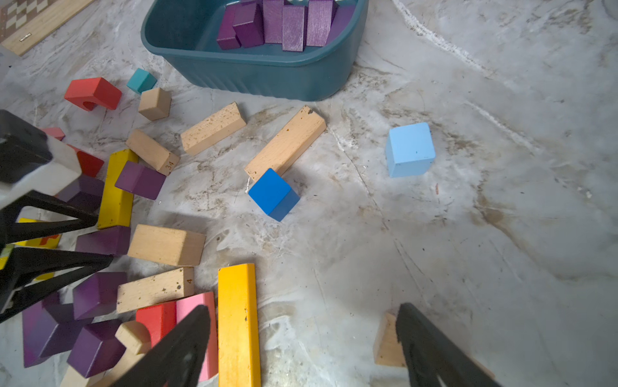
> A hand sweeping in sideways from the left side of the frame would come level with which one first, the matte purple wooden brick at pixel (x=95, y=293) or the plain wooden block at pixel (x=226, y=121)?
the matte purple wooden brick
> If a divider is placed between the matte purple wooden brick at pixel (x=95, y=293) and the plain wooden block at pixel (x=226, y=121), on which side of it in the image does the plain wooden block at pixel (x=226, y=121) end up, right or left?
right
